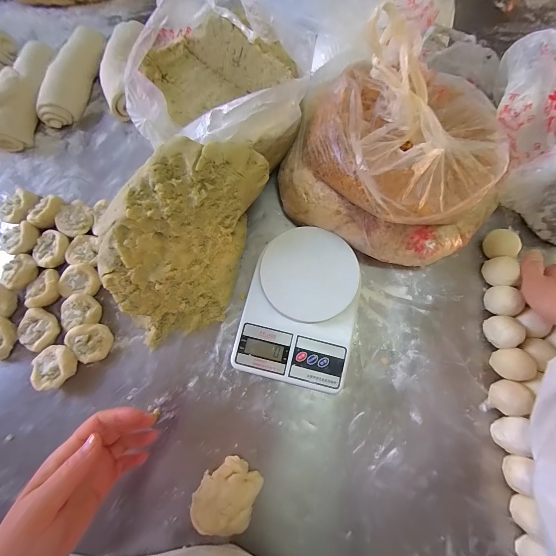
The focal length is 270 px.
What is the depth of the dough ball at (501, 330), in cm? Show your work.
Edges: (483, 332), (526, 332)
True size ≈ 6.0 cm
Apparent size = 526 - 483 = 43 px
Distance = focal length · true size / apparent size = 270 · 6.0 / 43 = 37.7 cm
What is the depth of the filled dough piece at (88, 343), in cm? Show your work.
Edges: (64, 343), (113, 343)
True size ≈ 6.7 cm
Apparent size = 113 - 64 = 49 px
Distance = focal length · true size / apparent size = 270 · 6.7 / 49 = 36.9 cm
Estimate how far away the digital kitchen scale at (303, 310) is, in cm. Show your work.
Edges: (323, 229), (283, 382)
True size ≈ 22.4 cm
Apparent size = √((323 - 283)² + (382 - 229)²) = 158 px
Distance = focal length · true size / apparent size = 270 · 22.4 / 158 = 38.3 cm
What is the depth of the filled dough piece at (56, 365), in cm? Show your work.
Edges: (32, 368), (77, 367)
True size ≈ 5.9 cm
Apparent size = √((77 - 32)² + (368 - 367)²) = 45 px
Distance = focal length · true size / apparent size = 270 · 5.9 / 45 = 35.4 cm
